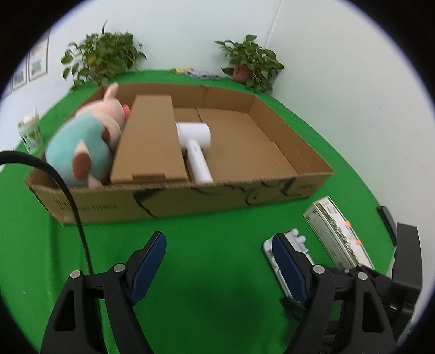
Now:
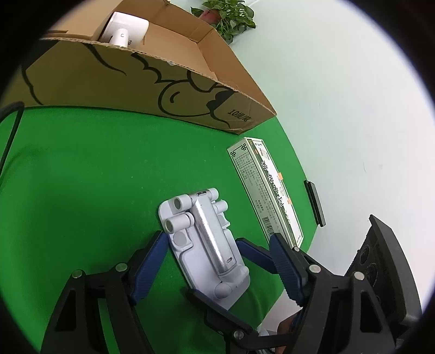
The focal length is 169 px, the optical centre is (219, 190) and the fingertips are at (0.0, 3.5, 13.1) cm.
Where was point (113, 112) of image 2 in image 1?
[213, 214]
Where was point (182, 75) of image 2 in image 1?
[258, 184]
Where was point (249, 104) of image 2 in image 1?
[310, 178]
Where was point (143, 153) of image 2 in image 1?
[244, 240]
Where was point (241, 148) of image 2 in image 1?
[312, 212]
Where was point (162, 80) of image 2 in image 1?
[246, 191]
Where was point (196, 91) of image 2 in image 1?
[270, 188]
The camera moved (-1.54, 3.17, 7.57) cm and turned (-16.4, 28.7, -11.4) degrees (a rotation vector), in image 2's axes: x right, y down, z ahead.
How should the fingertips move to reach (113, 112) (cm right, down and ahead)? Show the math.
Match in image 1: (213, 214)
Lens distortion: too large to triangulate
Depth by eye ≈ 12.3 cm
Right of the camera ≈ -10.0 cm
Down from the camera ≈ -7.4 cm
From the fingertips = (right, down, depth) − fingertips = (-10.0, -7.4, 12.3) − (0.0, 3.5, 13.1) = (-10.0, -10.9, -0.8) cm
Between the fingers? no
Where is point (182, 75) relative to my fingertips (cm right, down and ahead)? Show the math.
Match in image 1: (258, 184)
Lens distortion: too large to triangulate
Depth by eye ≈ 11.6 cm
Right of the camera ≈ -3.1 cm
Down from the camera ≈ -9.8 cm
From the fingertips = (right, down, depth) − fingertips = (-3.1, -9.8, 11.6) − (0.0, 3.5, 13.1) = (-3.1, -13.3, -1.5) cm
Between the fingers? no
